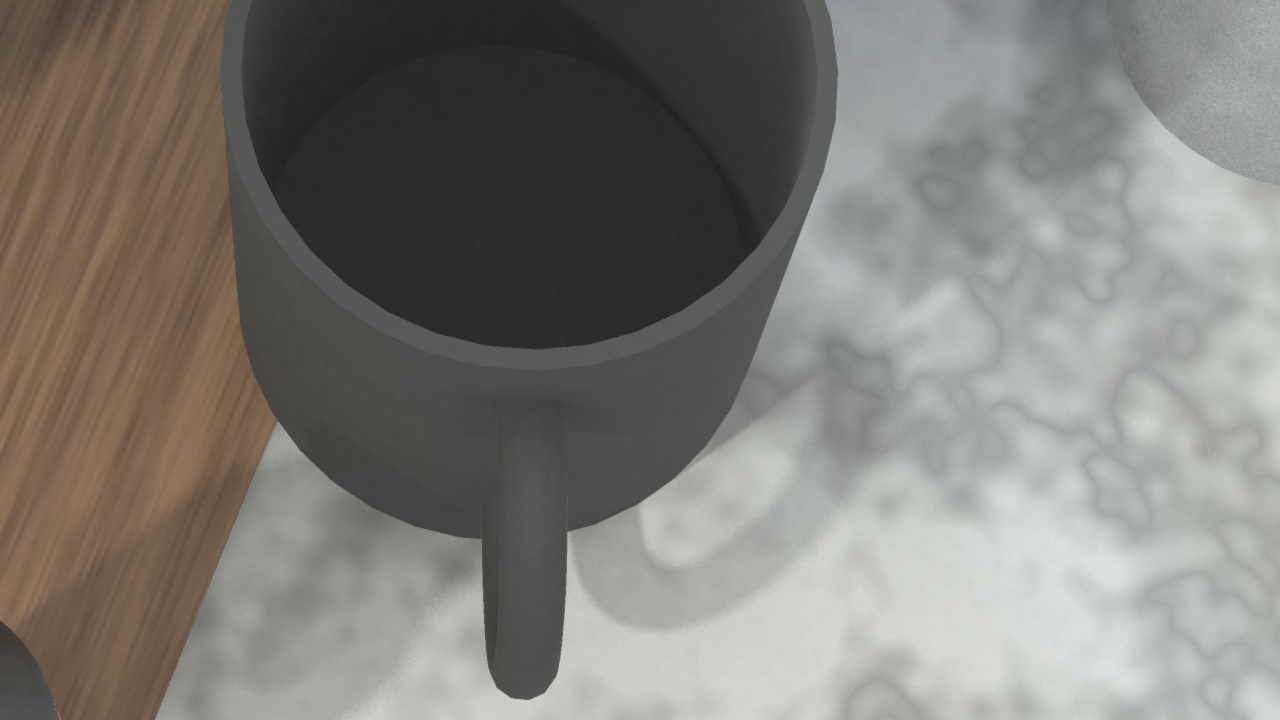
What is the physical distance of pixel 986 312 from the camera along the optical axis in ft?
2.285

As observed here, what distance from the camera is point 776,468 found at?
687 millimetres

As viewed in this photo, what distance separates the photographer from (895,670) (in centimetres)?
67.9

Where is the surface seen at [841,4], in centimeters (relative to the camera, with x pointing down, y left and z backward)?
(-6.2, -3.5, -70.9)

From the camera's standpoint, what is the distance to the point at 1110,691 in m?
0.681

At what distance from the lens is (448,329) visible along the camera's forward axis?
2.244 ft

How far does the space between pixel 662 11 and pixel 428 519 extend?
92mm

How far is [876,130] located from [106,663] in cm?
15.9

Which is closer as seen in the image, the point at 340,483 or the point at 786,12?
the point at 786,12

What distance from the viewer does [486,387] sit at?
1.919ft

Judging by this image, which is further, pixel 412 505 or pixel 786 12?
pixel 412 505

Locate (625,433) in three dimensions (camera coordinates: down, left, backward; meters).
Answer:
(0.011, 0.002, -0.623)

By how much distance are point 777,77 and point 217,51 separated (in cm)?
11.8

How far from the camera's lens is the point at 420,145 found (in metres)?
0.692

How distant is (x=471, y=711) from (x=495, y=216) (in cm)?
8.4

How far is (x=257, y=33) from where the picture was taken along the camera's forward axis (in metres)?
0.604

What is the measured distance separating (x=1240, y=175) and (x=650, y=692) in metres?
0.137

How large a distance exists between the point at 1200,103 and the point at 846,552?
9.6cm

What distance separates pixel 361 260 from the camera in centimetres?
68.6

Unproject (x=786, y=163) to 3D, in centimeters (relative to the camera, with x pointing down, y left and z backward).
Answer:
(-3.0, -2.2, -62.8)
